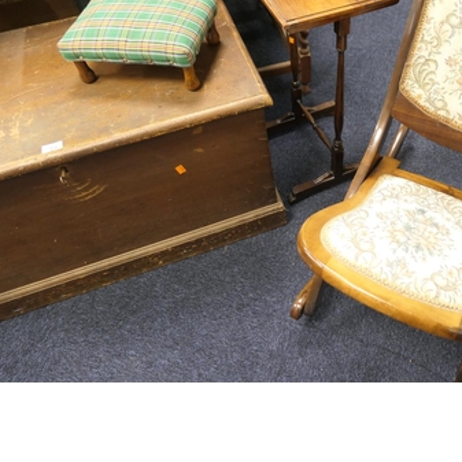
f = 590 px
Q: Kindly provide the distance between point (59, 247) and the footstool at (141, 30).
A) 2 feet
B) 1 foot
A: A) 2 feet
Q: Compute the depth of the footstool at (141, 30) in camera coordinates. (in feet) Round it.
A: 4 feet
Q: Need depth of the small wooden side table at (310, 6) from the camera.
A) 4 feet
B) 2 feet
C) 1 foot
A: A) 4 feet
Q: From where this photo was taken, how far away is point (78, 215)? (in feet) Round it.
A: 4 feet
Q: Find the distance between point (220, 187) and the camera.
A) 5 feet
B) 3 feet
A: A) 5 feet
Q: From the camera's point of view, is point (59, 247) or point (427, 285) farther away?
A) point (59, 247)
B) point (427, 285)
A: A) point (59, 247)
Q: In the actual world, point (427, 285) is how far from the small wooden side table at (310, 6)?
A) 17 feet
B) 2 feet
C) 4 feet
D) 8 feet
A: B) 2 feet
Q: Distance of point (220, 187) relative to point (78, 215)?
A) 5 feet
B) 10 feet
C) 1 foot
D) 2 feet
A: C) 1 foot
